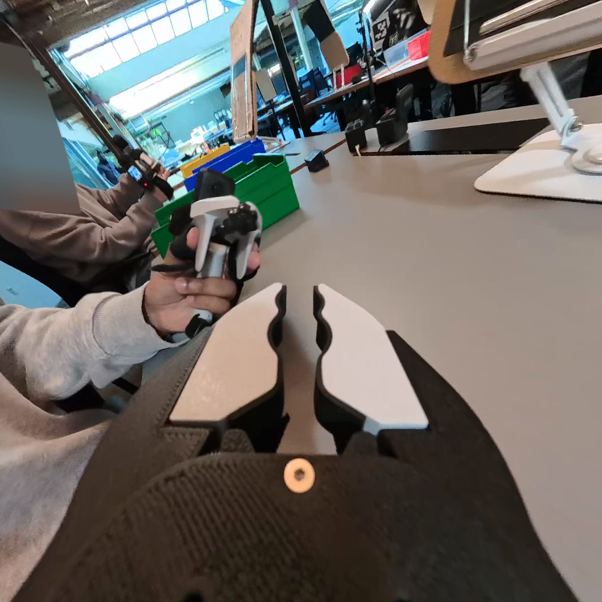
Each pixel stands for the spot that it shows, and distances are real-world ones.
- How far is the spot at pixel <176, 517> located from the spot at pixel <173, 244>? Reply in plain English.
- A straight line from the spot at pixel <176, 517> to the spot at pixel <173, 244> would be 0.227 m long.
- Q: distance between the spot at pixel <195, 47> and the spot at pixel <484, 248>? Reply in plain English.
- The Euclidean distance from the spot at pixel <195, 47> to the spot at pixel <484, 248> measures 7.150 m.
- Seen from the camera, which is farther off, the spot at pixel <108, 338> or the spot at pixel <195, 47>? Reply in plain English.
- From the camera's viewpoint, the farther of the spot at pixel <108, 338> and the spot at pixel <195, 47> is the spot at pixel <195, 47>.
